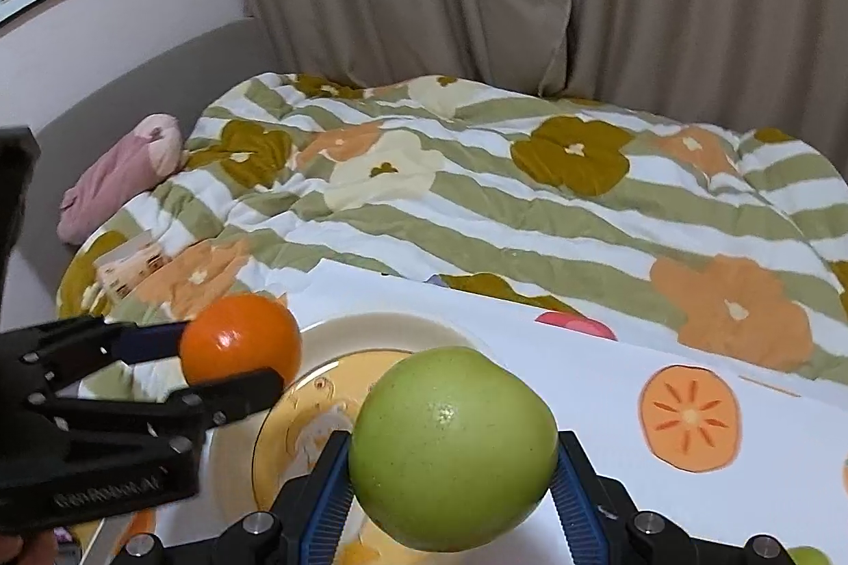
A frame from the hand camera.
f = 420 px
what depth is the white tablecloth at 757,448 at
22.6 cm
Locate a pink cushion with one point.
120,174
